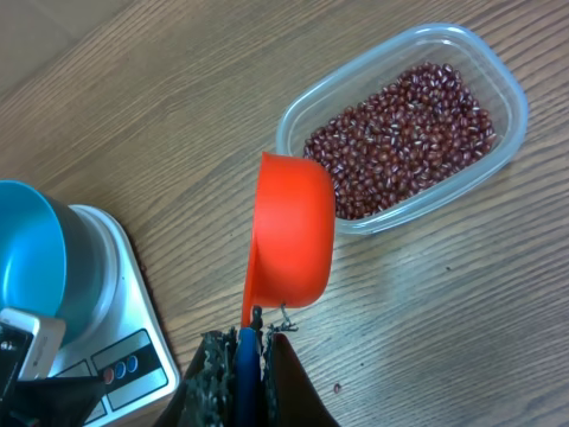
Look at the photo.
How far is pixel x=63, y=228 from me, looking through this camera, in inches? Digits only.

11.6

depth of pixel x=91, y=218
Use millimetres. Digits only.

369

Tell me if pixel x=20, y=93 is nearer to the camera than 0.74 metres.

Yes

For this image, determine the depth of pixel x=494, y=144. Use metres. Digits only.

0.280

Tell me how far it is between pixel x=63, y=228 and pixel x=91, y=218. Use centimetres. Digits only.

7.7

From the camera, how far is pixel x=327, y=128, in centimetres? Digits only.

32.1

